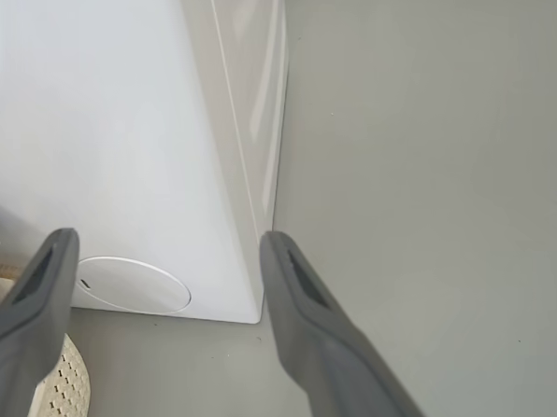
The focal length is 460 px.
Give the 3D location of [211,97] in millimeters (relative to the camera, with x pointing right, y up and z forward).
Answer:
(-33, 56, 228)

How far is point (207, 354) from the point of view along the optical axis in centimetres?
42.3

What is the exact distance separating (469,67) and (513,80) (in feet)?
0.16

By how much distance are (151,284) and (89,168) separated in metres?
0.15

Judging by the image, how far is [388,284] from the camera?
17.93 inches

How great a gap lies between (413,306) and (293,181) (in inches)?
6.83

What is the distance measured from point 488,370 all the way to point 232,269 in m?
0.21

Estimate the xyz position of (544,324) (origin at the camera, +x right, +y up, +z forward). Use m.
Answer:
(0.204, -0.090, 0.427)

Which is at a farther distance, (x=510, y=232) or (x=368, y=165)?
(x=368, y=165)

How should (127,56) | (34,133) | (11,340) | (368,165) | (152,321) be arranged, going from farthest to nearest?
(368,165)
(152,321)
(34,133)
(127,56)
(11,340)

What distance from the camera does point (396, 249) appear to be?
18.70 inches

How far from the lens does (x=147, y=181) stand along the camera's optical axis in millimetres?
264

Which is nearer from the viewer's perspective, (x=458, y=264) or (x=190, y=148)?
(x=190, y=148)

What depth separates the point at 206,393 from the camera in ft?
1.32

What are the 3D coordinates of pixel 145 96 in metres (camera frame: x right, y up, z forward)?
(-0.063, 0.054, 0.211)

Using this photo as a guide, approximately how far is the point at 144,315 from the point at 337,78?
0.39 m

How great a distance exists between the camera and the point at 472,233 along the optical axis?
1.574 ft

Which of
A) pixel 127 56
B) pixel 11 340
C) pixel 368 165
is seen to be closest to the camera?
pixel 11 340

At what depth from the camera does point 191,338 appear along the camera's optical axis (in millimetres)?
433

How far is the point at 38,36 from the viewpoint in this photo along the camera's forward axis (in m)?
0.18

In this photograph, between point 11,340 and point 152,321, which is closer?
point 11,340

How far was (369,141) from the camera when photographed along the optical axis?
1.827 ft

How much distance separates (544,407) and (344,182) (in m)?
0.25
